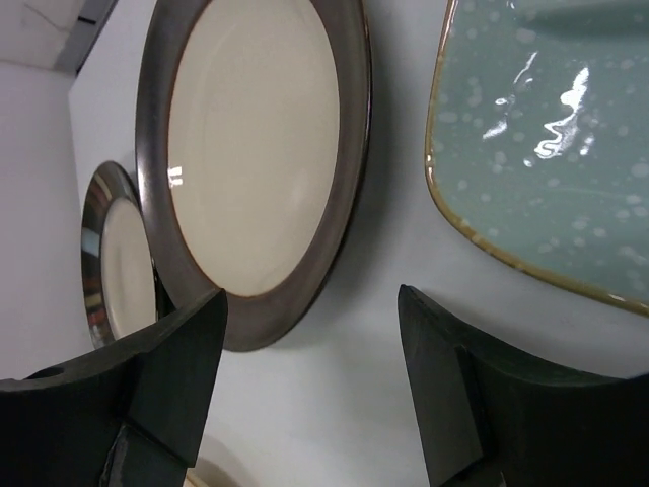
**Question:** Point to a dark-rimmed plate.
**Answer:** column 254, row 152

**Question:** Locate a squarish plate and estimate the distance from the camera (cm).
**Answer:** column 548, row 132, 11.4 cm

